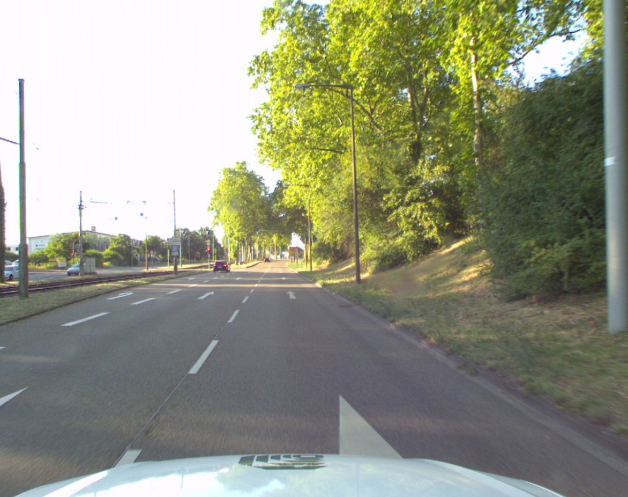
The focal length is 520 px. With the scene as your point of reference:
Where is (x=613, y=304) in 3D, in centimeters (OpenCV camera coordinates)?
(445, 83, 817)

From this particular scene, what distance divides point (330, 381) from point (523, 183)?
846 centimetres

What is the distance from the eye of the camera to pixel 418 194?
2757 cm

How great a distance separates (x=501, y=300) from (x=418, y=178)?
1675 centimetres

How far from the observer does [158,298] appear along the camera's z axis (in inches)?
839

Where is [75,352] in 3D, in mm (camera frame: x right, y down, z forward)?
(-4251, 1824, 8874)

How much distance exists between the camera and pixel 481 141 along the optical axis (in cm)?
1868

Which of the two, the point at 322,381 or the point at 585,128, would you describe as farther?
the point at 585,128

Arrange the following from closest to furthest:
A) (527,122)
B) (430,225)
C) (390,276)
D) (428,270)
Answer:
(527,122)
(428,270)
(390,276)
(430,225)

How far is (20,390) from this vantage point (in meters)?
6.12

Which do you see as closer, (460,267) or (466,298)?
(466,298)

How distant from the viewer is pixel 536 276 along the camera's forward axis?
35.9ft

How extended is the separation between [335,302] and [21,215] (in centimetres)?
1195

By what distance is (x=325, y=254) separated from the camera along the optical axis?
58.4 metres

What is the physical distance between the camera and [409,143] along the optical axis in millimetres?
29729

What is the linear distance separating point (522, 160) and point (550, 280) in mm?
3035

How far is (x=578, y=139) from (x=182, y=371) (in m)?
9.30

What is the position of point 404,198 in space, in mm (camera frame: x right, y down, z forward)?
(4752, -2646, 28750)

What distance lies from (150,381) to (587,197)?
27.3 ft

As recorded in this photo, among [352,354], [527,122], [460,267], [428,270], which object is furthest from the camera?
[428,270]

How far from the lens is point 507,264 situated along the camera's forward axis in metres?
13.2

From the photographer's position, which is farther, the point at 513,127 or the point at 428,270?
the point at 428,270

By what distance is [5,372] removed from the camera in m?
7.28
